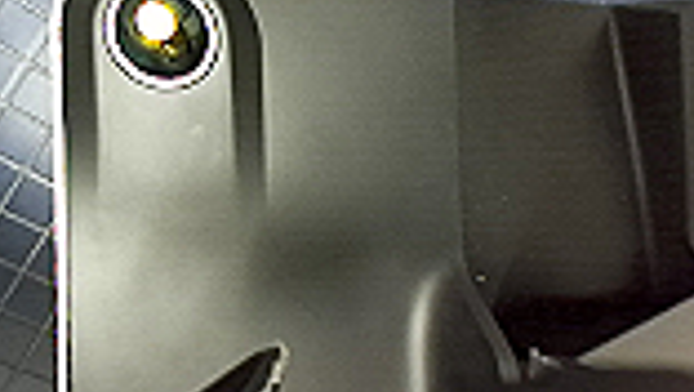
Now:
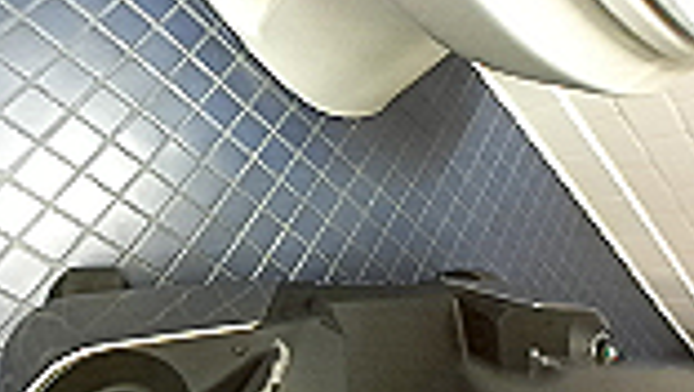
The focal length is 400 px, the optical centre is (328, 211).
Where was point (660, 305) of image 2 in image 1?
out of view
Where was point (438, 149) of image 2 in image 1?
out of view
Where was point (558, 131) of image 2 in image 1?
out of view
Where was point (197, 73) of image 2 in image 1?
out of view
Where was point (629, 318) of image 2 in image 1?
out of view
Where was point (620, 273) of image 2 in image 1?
out of view
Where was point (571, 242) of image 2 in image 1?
out of view
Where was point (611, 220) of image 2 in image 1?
out of view
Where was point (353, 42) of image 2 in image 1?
out of view
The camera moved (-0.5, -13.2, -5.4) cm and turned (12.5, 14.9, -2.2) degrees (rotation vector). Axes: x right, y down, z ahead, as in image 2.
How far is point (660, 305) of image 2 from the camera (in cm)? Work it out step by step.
In image 1: out of view, so can't triangulate
Depth by eye ≈ 127.7 cm
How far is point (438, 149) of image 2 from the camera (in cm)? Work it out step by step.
In image 1: out of view, so can't triangulate
Depth by eye ≈ 81.3 cm
